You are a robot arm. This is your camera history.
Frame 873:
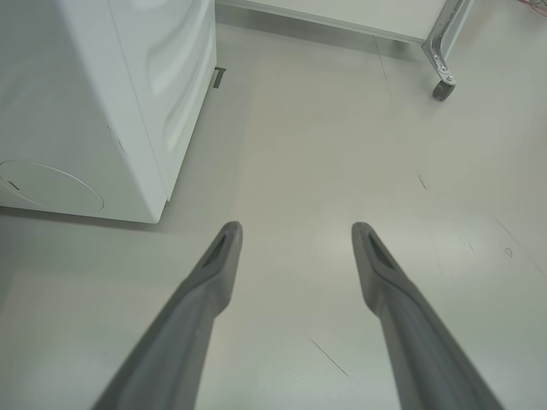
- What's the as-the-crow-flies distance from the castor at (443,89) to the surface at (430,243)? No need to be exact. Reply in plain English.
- The direct distance between the castor at (443,89) and the surface at (430,243) works out to 48 centimeters.
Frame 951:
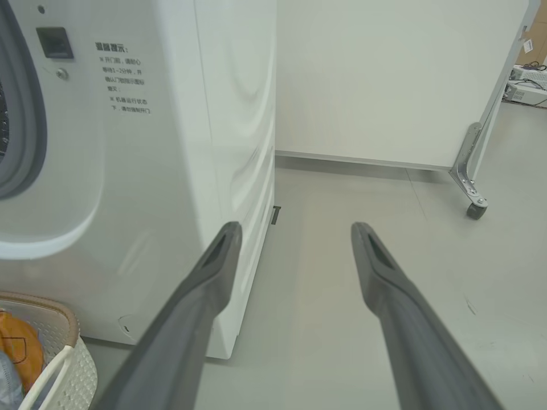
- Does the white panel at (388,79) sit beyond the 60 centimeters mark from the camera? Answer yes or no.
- yes
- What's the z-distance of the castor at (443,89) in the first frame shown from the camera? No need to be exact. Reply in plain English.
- From the lens, the castor at (443,89) in the first frame shown is about 71 centimeters away.
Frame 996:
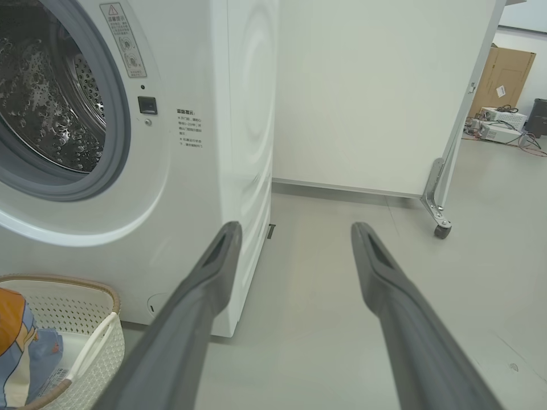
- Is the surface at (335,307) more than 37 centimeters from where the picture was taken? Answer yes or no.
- yes
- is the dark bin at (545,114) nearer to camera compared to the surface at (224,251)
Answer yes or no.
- no
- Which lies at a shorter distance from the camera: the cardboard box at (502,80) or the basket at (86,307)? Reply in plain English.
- Looking at the cardboard box at (502,80) and the basket at (86,307), what sits nearer the lens is the basket.
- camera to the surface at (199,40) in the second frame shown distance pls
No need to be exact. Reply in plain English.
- Measured from the camera, the surface at (199,40) in the second frame shown is 23 centimeters away.
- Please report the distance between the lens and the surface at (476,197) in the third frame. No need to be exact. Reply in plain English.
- The camera sees the surface at (476,197) in the third frame at a depth of 120 centimeters.
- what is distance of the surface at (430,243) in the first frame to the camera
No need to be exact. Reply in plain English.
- The surface at (430,243) in the first frame has a depth from the camera of 46 centimeters.
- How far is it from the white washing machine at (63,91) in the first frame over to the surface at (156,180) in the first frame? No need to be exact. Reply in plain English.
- The segment joining the white washing machine at (63,91) in the first frame and the surface at (156,180) in the first frame has a length of 15 centimeters.
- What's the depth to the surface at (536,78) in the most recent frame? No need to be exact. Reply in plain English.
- The distance between the lens and the surface at (536,78) in the most recent frame is 237 centimeters.
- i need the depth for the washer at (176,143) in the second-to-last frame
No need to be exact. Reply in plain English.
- The estimated depth of the washer at (176,143) in the second-to-last frame from the camera is 22 centimeters.
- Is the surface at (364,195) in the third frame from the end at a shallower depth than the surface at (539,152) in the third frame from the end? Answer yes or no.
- yes
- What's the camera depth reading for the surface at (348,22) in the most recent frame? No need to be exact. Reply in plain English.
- Along the camera's viewing axis, the surface at (348,22) in the most recent frame is 80 centimeters out.
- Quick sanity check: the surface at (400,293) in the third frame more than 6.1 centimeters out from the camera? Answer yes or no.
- yes
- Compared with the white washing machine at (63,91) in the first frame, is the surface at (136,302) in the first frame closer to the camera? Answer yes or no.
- no
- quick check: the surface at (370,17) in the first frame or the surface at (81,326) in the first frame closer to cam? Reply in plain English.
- Depth-wise, of the surface at (370,17) in the first frame and the surface at (81,326) in the first frame, the nearer is the surface at (81,326) in the first frame.
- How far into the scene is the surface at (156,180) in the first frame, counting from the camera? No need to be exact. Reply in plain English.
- The scene depth at the surface at (156,180) in the first frame is 36 centimeters.
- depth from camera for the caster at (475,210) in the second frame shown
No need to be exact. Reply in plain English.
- The estimated depth of the caster at (475,210) in the second frame shown from the camera is 75 centimeters.
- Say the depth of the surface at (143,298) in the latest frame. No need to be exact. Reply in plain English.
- From where the picture was taken, the surface at (143,298) in the latest frame is about 51 centimeters away.
